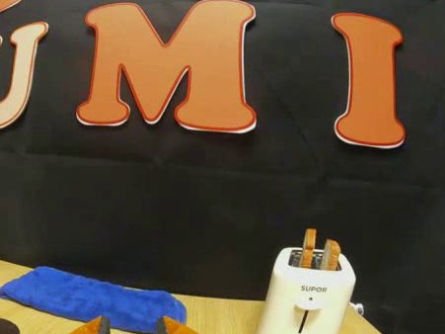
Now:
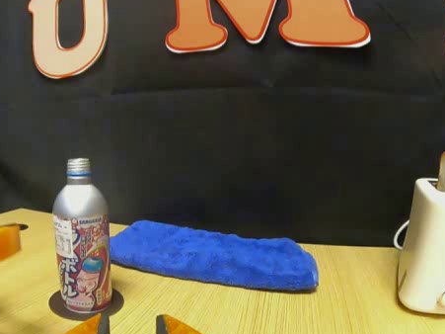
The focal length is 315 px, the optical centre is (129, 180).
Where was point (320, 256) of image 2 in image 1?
[193, 307]
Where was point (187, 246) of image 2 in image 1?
[78, 292]
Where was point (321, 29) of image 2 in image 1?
[211, 114]
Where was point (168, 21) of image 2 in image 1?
[82, 92]
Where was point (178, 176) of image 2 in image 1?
[74, 230]
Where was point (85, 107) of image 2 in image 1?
[1, 159]
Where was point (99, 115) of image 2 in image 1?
[12, 168]
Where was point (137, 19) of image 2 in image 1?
[58, 84]
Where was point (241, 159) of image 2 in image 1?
[128, 221]
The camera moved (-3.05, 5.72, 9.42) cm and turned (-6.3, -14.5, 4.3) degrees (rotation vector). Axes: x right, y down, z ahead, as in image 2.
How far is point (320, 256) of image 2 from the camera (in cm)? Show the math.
In image 1: (193, 307)
Lens distortion: too large to triangulate
Depth by eye ≈ 42.8 cm
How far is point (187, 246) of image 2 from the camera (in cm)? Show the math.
In image 1: (78, 292)
Lens distortion: too large to triangulate
Depth by eye ≈ 49.5 cm
